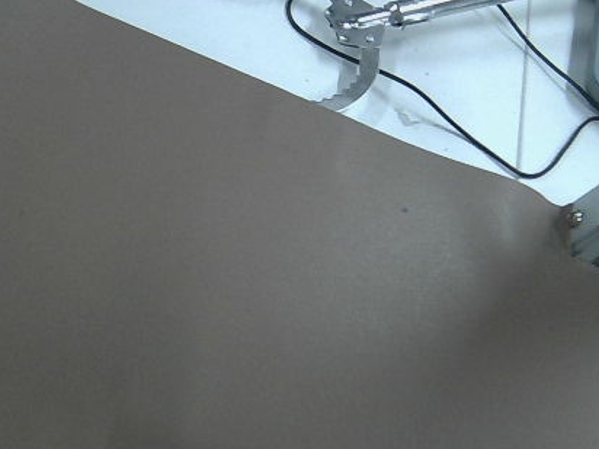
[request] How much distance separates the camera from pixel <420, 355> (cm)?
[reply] 29.6 cm, roughly.
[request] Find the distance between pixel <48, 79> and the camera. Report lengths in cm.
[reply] 29.4 cm, roughly.
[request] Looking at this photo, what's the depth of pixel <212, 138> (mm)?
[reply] That's 311 mm.
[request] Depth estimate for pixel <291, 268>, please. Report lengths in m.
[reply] Around 0.293 m.
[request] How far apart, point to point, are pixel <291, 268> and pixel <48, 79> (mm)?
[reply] 136 mm or so.
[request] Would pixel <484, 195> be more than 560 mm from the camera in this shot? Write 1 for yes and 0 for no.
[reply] 0
